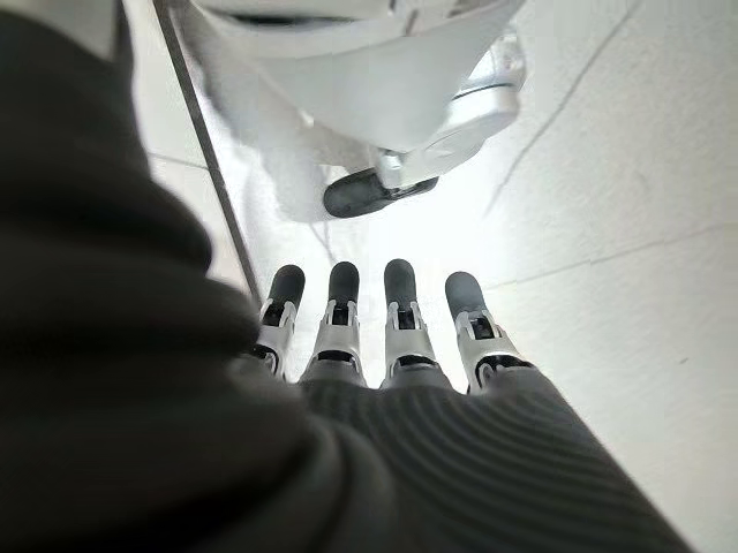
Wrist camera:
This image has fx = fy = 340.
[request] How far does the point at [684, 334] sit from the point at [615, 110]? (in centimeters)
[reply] around 36.1 cm
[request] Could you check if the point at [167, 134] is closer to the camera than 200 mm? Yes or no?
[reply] no
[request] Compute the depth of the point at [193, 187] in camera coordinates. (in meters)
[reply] around 0.397 m
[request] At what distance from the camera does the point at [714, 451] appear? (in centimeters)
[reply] around 54.1 cm
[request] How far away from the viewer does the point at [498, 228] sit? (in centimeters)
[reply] around 51.8 cm
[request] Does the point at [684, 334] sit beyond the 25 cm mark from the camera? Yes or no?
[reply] yes
